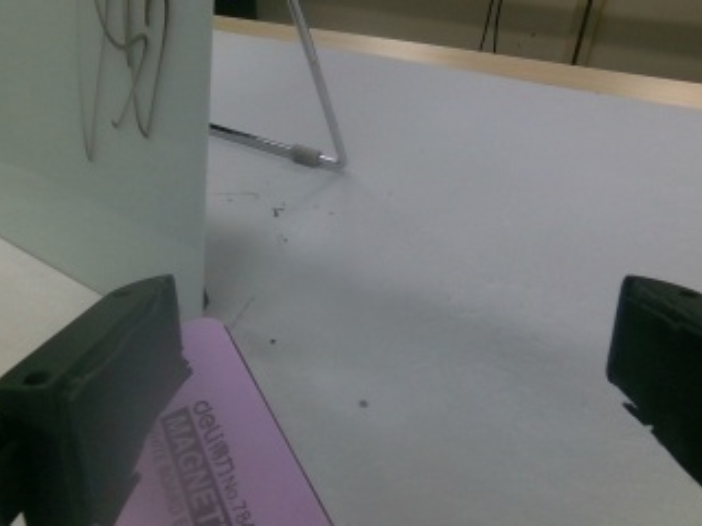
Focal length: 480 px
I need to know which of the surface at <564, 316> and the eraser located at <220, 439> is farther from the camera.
the surface at <564, 316>
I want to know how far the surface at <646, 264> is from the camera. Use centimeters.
22.3 centimeters
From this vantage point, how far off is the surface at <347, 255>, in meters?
0.235 meters
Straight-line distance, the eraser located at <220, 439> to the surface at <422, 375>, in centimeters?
8.0 centimeters
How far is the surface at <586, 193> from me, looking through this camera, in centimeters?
26.6 centimeters
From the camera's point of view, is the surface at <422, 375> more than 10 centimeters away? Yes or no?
yes
